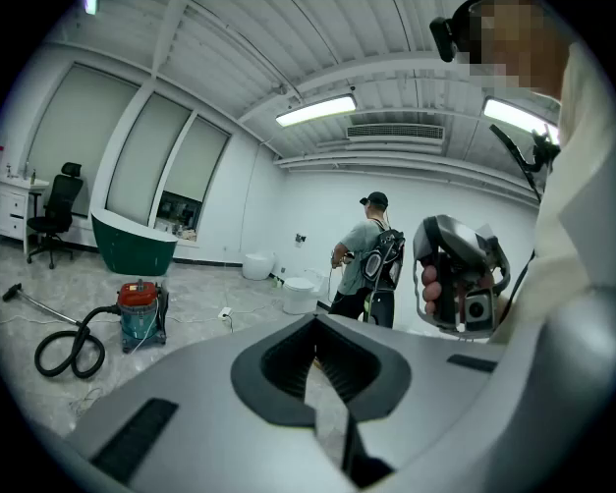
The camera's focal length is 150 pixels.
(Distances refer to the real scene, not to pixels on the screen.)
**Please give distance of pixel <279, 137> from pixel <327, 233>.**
2.17 m.

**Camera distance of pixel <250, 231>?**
3.14 m.

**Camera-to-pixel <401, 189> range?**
2.00 m.

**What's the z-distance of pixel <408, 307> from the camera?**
1.73 m.

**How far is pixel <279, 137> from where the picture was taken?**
2.59 m.

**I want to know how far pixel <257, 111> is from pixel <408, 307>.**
3.61 m.

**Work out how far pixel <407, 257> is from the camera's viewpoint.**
1.84 m.

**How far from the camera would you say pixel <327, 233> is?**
2.58 m.

